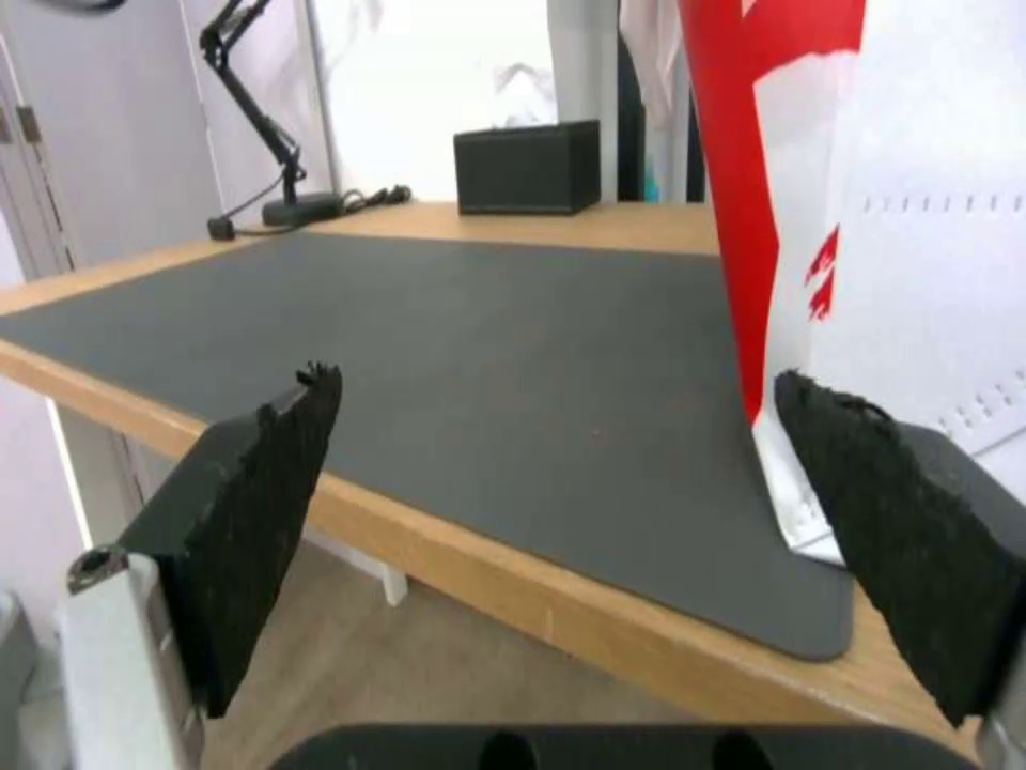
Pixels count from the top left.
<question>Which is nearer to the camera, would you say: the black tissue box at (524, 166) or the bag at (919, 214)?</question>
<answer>Closer: the bag</answer>
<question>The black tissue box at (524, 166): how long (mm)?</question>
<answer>close to 227 mm</answer>
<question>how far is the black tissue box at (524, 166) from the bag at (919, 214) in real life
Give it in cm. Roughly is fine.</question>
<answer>Somewhere around 66 cm.</answer>
